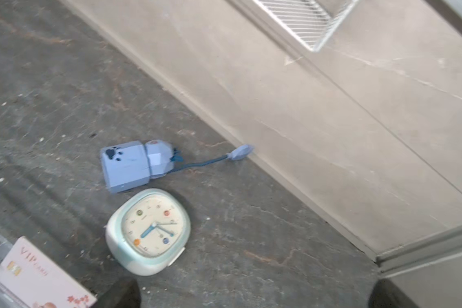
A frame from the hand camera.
Q: Is the small clock at [147, 229] right of the gripper or left of it?
A: left
Q: Give the along-axis distance from the fingertip plane to the small clock at [147, 229]. Measure in meters.
A: approximately 0.219 metres
